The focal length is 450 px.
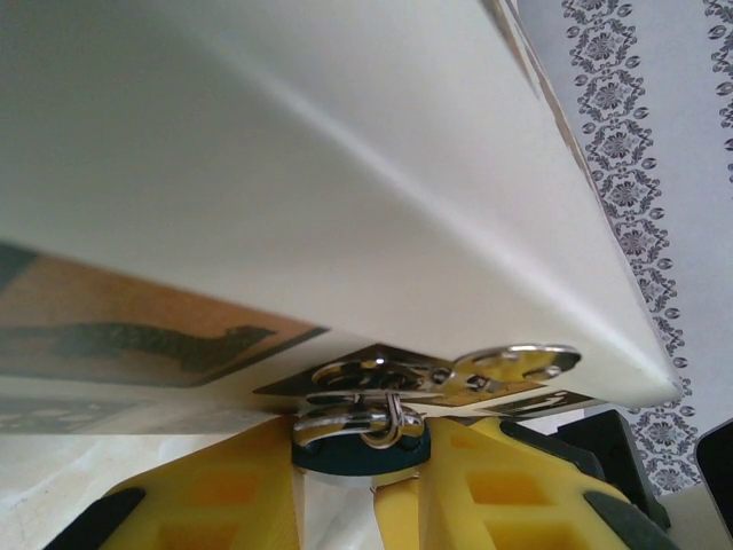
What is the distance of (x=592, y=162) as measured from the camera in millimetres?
555

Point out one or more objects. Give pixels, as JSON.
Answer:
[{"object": "bright wire shackle", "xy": [345, 427]}, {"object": "polished silvery hasp", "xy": [504, 364]}]

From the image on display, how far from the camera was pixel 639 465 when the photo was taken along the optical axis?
0.501 feet

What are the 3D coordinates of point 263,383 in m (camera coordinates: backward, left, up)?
(-0.071, 0.015, -0.016)

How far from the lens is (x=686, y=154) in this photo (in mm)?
499

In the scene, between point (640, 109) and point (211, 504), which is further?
point (640, 109)

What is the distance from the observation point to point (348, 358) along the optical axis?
6.1 cm

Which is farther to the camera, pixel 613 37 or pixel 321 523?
pixel 613 37

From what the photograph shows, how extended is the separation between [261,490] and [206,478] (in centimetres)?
1.2

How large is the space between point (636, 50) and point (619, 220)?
0.20 meters

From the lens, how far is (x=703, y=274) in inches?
19.82

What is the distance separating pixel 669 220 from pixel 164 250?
61.2 cm

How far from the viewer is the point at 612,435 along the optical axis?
0.16 m

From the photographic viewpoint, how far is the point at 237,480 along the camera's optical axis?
7.0 centimetres

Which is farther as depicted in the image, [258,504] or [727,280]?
[727,280]

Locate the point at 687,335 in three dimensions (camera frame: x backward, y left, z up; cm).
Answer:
(-51.9, -38.3, -6.6)

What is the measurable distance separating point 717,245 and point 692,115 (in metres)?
0.15

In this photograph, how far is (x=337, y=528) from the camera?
18.9 centimetres
